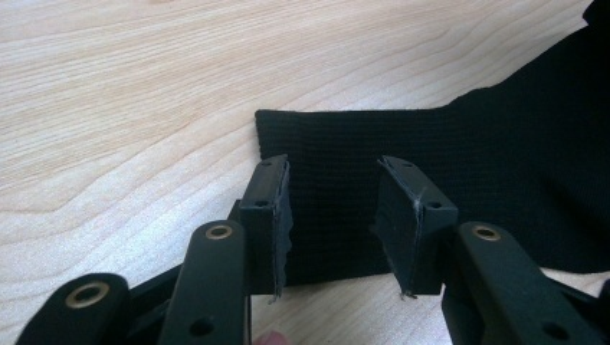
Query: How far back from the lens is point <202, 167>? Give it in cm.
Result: Approx. 13.1 centimeters.
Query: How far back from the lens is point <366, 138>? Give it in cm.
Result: Approx. 13.7 centimeters.
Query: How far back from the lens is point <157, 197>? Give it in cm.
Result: Approx. 12.3 centimeters.
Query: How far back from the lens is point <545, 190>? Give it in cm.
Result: Approx. 13.6 centimeters.
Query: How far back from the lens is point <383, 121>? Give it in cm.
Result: Approx. 14.7 centimeters.
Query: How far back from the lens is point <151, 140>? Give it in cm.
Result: Approx. 13.5 centimeters.
